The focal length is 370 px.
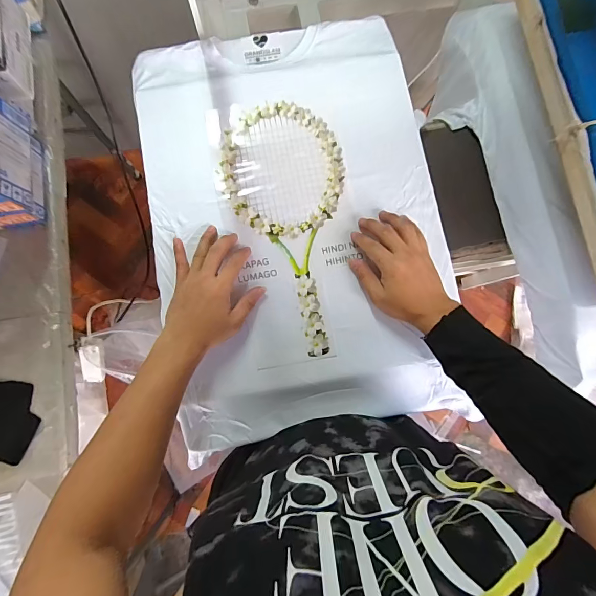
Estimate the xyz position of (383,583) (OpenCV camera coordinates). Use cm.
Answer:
(4.7, 16.0, 21.5)

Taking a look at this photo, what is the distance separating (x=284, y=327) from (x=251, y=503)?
22.4cm

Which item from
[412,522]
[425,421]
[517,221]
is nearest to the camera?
[412,522]

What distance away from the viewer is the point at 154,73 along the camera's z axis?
1.777ft

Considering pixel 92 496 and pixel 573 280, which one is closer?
pixel 92 496

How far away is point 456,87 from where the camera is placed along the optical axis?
66.7 centimetres

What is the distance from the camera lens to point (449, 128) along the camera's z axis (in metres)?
0.634

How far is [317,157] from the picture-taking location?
20.85 inches

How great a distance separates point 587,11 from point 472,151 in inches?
8.59

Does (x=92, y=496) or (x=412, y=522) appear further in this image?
(x=92, y=496)

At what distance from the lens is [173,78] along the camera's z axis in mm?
543

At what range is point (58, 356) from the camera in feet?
1.989

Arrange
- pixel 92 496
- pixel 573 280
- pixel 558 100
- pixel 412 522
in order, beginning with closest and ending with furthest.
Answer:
pixel 412 522 < pixel 92 496 < pixel 558 100 < pixel 573 280

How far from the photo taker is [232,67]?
0.555 m

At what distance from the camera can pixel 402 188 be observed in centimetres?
52.6

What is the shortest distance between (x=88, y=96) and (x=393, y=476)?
3.721 feet

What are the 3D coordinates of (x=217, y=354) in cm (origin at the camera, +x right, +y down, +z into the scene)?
(-10.8, 7.4, 49.2)

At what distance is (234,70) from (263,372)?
18.11 inches

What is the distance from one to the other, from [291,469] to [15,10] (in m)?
0.780

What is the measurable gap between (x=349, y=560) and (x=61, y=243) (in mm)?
671

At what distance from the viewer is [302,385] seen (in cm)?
49.2

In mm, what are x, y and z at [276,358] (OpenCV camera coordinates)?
(-30, 80, 495)

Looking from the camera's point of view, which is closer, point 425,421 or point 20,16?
point 20,16
